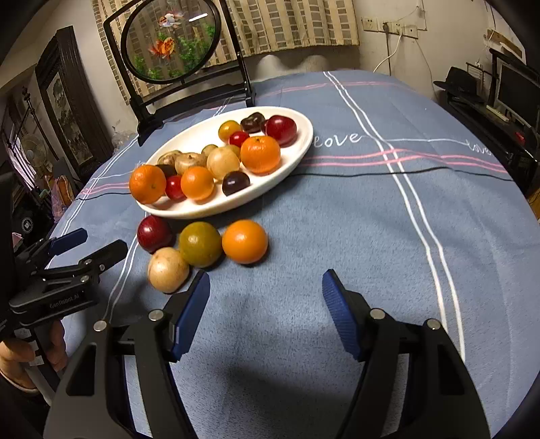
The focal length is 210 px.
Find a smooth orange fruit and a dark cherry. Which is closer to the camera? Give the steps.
Smooth orange fruit: at (244, 241), depth ~ 15.2 cm
Dark cherry: at (235, 180), depth ~ 20.0 cm
Depths: 15.2 < 20.0
Closer to the camera: smooth orange fruit
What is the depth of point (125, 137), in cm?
125.0
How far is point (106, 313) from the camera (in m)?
0.16
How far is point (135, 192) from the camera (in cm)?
19.3
